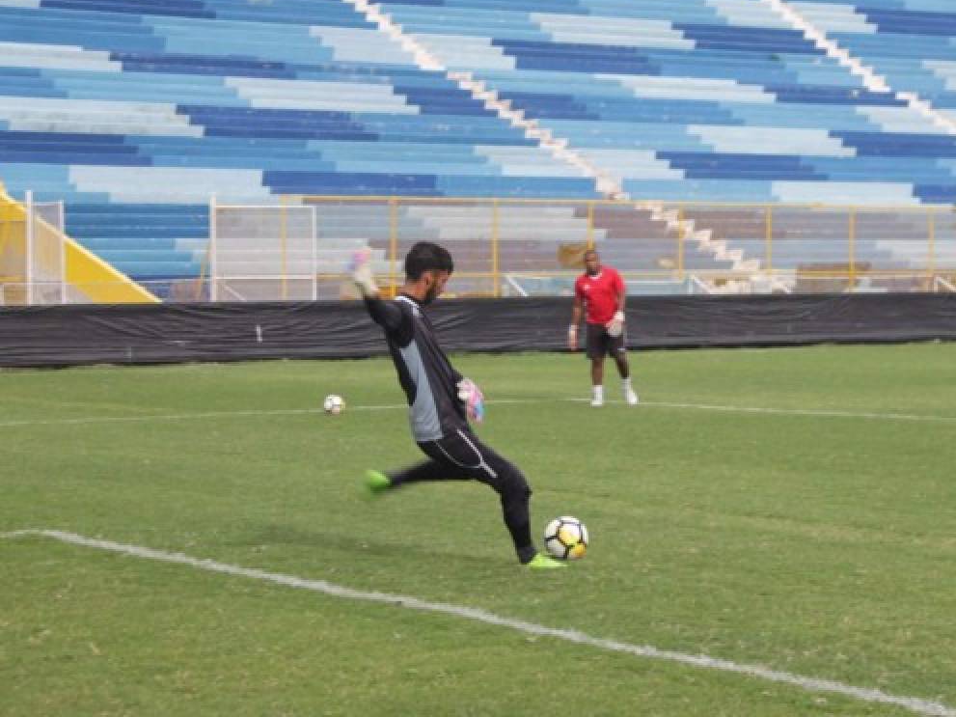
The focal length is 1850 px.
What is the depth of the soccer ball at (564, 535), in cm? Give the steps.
Edges: (543, 538), (589, 538)
Physical size: about 24.9 cm
Size in pixels = 589 - 543 = 46 px
Depth = focal length * physical size / size in pixels = 1850 * 24.9 / 46 = 1001.4 cm
